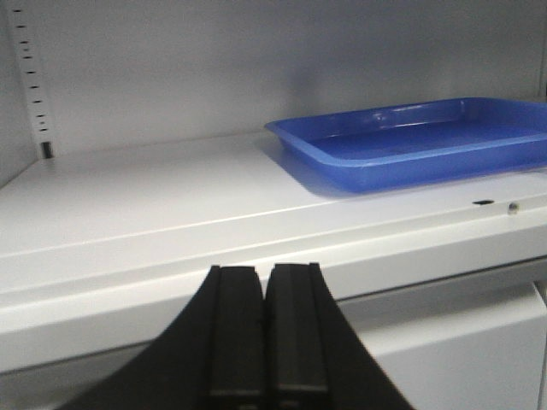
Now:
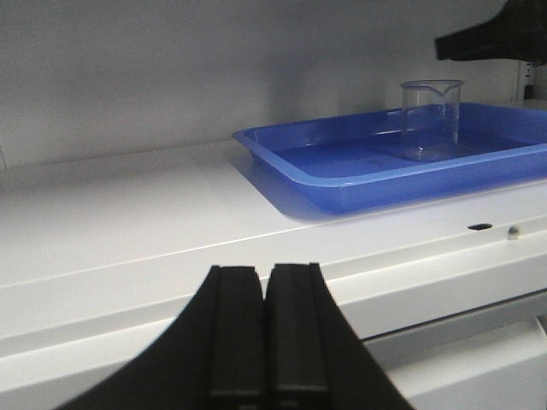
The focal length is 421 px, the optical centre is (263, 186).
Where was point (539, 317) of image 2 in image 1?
[536, 282]
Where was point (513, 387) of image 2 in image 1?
[509, 342]
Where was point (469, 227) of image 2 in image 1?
[473, 202]
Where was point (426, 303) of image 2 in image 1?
[431, 262]
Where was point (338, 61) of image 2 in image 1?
[365, 58]
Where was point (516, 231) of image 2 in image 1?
[516, 206]
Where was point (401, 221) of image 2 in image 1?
[414, 198]
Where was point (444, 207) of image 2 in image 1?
[455, 187]
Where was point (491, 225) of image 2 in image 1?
[493, 201]
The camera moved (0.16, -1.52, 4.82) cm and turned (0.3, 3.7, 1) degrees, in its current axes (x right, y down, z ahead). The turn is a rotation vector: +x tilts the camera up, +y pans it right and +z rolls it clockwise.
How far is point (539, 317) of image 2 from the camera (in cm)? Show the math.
Match in image 1: (536, 282)
Lens distortion: small
Without the rotation = (536, 282) rotated by (-0.3, -3.7, -1) degrees = (501, 276)
Parallax in y = 276 - 317 = -41 px
Pixels from centre = 276 - 186 = 90 px
Depth = (focal length · move down - pixels from centre · move ahead) / parallax = (421 · (-1.52) - 90 · 4.82) / (-41) = (-639.92 - 433.8) / (-41) = -1073.72 / (-41) = 26.2 cm
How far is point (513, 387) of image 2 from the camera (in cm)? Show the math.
Match in image 1: (509, 342)
Lens distortion: small
Without the rotation = (509, 342) rotated by (-0.3, -3.7, -1) degrees = (477, 335)
Parallax in y = 335 - 387 = -52 px
Pixels from centre = 335 - 186 = 149 px
Depth = (focal length · move down - pixels from centre · move ahead) / parallax = (421 · (-1.52) - 149 · 4.82) / (-52) = (-639.92 - 718.18) / (-52) = -1358.1 / (-52) = 26.1 cm
